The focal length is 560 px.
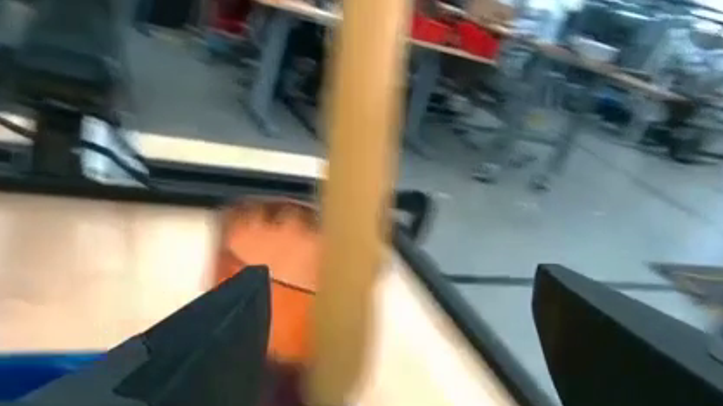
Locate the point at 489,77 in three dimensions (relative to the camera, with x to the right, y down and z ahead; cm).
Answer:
(95.2, -93.5, 414.6)

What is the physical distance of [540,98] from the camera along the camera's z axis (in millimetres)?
4156

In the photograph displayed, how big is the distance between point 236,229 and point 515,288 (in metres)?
2.50

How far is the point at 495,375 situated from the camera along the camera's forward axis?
50.6 centimetres

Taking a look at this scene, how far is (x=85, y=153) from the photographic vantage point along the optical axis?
0.55 meters

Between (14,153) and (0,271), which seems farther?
(14,153)

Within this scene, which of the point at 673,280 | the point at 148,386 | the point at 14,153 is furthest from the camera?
the point at 673,280

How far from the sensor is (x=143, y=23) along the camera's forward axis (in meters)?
3.62

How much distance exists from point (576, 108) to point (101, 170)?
4.32 metres

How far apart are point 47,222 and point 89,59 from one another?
151 millimetres

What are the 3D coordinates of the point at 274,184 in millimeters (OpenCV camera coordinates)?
(-106, -22, 679)

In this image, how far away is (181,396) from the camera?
6.4 centimetres

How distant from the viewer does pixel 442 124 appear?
466.4 centimetres

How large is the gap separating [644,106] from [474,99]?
2.08 metres

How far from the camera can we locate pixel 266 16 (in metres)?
3.46

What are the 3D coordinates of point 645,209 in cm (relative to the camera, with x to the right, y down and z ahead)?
(230.6, 4.7, 456.8)

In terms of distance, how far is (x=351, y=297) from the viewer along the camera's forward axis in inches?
3.69

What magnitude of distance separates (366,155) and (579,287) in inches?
1.62

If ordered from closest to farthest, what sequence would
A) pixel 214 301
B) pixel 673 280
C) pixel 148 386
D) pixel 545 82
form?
pixel 148 386
pixel 214 301
pixel 673 280
pixel 545 82

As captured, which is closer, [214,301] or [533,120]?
[214,301]

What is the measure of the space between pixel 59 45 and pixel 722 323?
2961 millimetres

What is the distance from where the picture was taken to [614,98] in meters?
5.37
